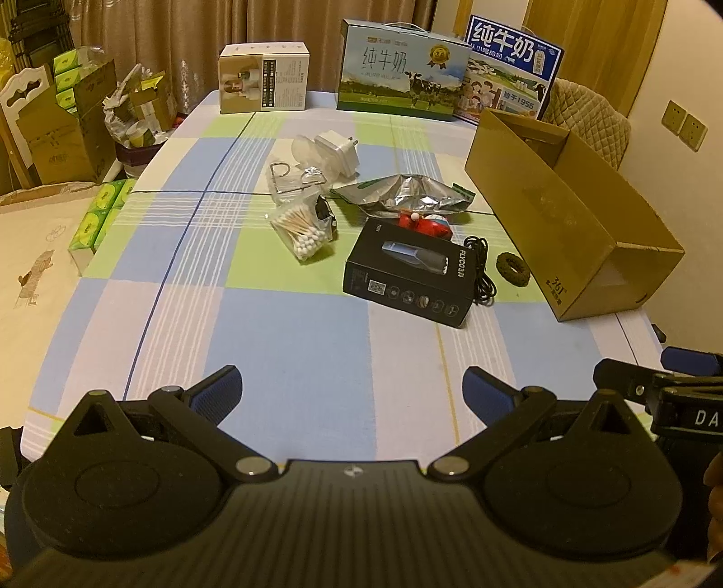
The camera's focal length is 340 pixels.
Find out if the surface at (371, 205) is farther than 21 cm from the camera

yep

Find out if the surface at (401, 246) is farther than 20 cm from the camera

yep

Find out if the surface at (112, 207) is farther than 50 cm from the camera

yep

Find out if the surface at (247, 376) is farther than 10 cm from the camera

yep

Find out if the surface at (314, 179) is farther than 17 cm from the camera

yep

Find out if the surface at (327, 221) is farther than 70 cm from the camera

nope

